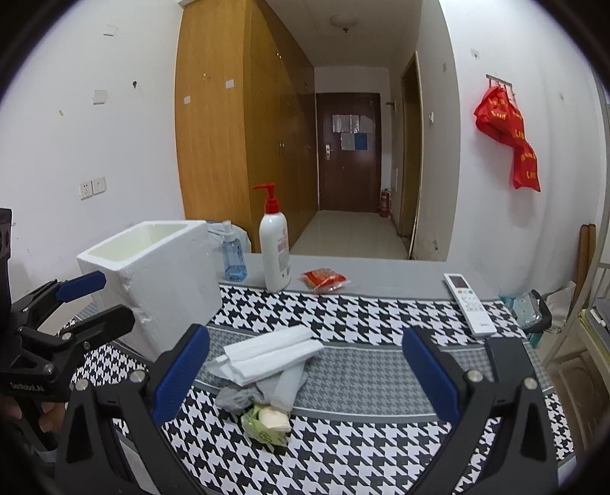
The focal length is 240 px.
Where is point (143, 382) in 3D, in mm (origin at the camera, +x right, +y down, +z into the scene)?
(-56, 43, 58)

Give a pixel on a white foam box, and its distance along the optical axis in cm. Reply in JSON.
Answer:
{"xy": [160, 274], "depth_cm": 25.4}

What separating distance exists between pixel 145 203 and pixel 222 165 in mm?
576

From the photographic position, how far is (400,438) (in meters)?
0.174

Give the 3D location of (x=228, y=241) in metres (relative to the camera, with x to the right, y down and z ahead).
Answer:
(-0.157, -0.035, 0.457)

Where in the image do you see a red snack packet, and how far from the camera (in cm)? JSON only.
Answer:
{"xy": [324, 280], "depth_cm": 42.9}

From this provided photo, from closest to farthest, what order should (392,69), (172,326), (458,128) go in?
(172,326)
(458,128)
(392,69)

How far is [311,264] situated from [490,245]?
4.151ft

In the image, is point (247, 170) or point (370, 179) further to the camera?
point (370, 179)

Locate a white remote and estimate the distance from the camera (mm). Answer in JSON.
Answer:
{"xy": [471, 305], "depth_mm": 330}

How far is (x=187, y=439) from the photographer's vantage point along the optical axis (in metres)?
0.173

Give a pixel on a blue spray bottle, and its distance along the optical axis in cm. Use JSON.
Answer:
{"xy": [233, 253], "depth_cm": 46.6}

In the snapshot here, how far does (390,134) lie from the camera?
3148 millimetres

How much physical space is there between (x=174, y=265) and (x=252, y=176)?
132.6 centimetres

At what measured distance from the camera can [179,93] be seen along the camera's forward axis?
3.926 feet

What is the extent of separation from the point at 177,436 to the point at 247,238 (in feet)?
4.645

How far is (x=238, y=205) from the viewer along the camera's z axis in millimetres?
1504

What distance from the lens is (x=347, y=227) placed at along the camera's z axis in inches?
121.53

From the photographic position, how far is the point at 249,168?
1421 millimetres

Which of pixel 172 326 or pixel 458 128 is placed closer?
pixel 172 326

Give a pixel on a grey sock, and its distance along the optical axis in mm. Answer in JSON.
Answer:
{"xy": [238, 398], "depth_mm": 193}

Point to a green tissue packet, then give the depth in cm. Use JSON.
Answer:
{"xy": [267, 421], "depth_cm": 17.1}

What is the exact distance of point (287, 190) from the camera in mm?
2239
